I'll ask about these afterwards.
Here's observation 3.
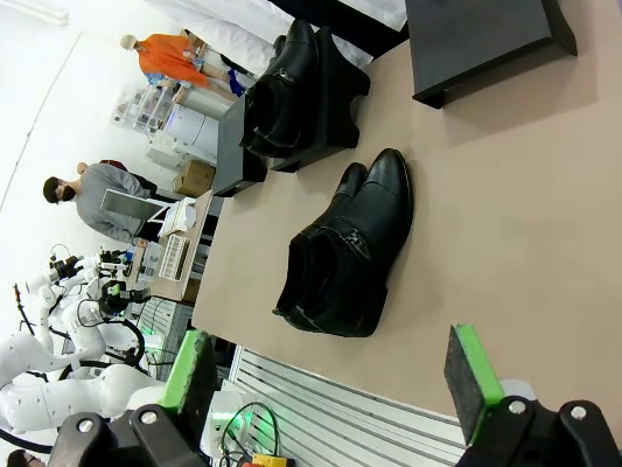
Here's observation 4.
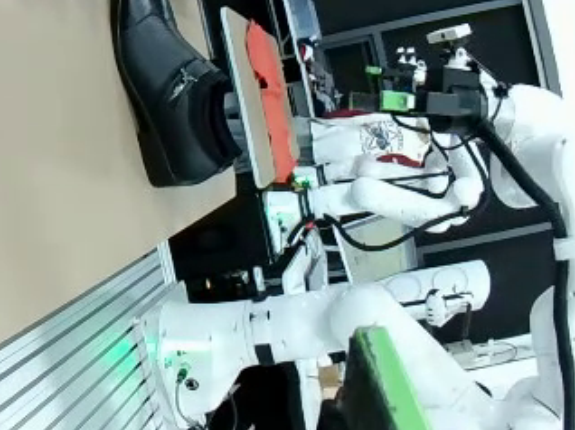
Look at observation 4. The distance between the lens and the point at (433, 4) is 477.7 cm.
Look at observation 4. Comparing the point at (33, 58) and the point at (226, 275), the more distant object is the point at (226, 275).
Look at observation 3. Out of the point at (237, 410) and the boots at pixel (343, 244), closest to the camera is the boots at pixel (343, 244).
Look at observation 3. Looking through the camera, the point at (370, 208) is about 55.8 cm away.
